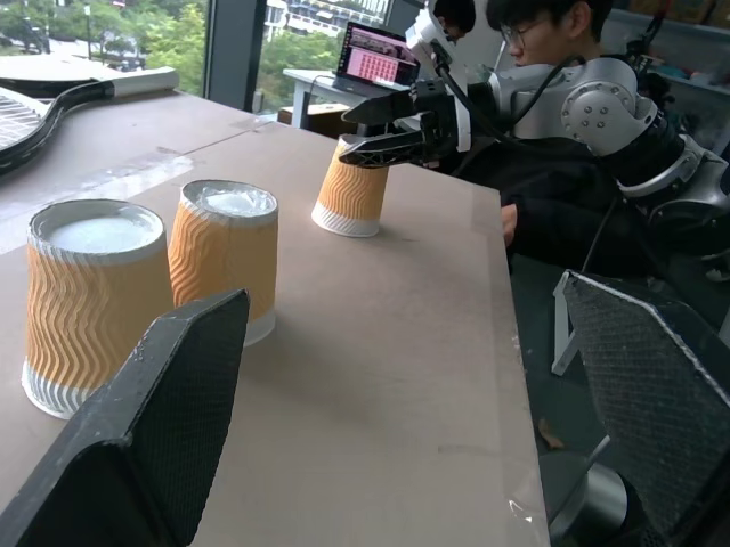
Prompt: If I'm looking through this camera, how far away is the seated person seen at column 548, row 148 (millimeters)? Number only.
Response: 399

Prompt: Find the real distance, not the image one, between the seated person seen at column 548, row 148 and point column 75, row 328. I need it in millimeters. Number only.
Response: 379

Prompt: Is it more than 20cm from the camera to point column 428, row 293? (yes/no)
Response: yes

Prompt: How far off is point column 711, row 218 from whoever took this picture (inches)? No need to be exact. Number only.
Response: 15

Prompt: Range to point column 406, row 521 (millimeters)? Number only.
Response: 201

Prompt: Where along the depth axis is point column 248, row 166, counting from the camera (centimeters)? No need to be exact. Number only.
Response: 52

